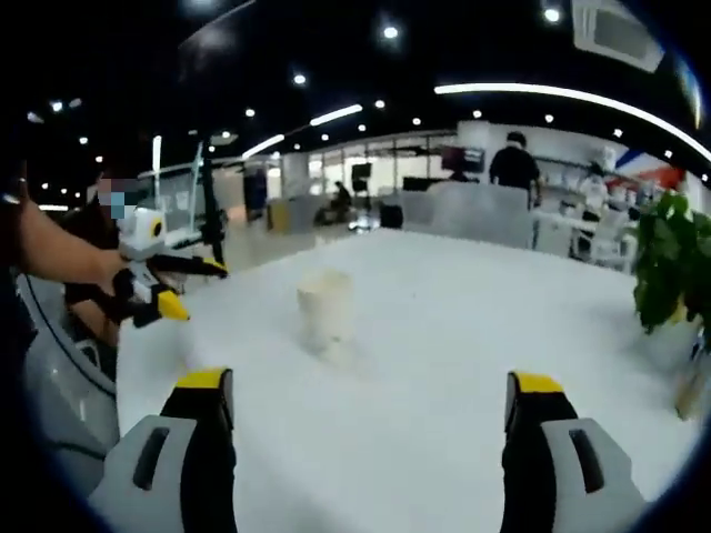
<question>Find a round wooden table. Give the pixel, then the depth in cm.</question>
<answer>I can't find the round wooden table in this picture.</answer>
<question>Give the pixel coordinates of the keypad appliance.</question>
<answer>I don't see any keypad appliance in this image.</answer>
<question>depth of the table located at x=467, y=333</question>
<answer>Approximately 35.4 cm.</answer>
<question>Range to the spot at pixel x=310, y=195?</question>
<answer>Approximately 549.0 cm.</answer>
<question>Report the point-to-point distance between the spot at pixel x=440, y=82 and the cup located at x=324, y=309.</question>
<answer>Approximately 427.5 cm.</answer>
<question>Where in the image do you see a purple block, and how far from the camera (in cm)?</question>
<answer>I don't see a purple block.</answer>
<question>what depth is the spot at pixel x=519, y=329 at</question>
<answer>Approximately 34.6 cm.</answer>
